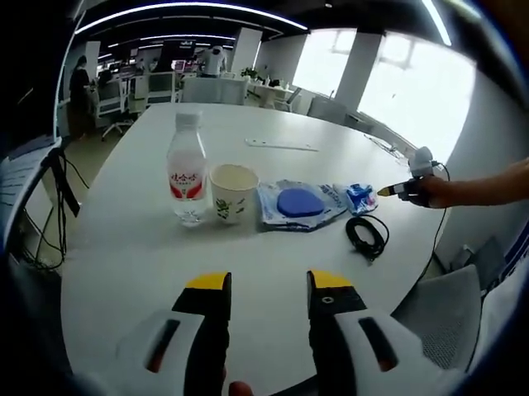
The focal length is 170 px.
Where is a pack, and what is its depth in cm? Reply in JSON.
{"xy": [361, 196], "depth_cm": 42.6}
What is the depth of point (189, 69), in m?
2.338
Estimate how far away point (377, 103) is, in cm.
222.0
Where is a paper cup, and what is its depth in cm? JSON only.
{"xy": [231, 192], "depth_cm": 23.4}
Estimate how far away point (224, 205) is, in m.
0.252
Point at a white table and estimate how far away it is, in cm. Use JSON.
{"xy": [273, 124], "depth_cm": 78.0}
